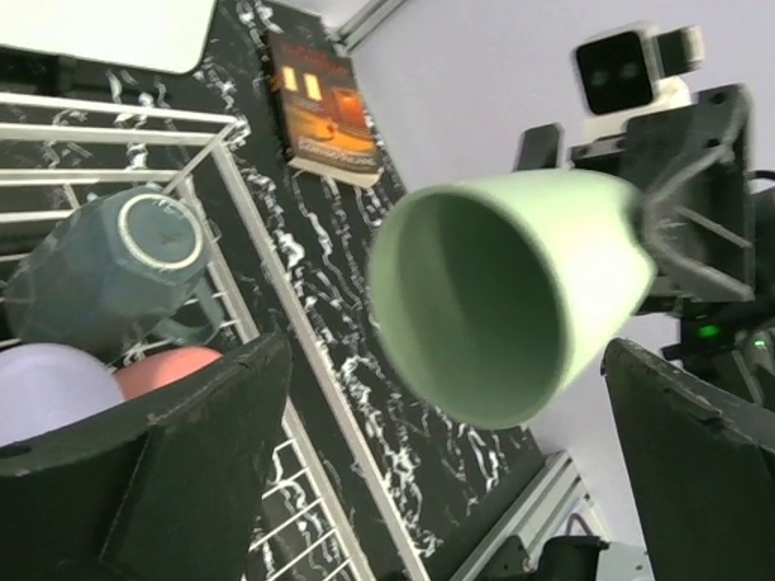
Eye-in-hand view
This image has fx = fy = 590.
**In a right-to-left scan of the image, is the dark grey mug met before or after the midpoint? Format: JSON**
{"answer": "after"}

**The dark grey mug would linger in the frame longest under a pan in which direction, left or right? Format: JSON**
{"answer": "left"}

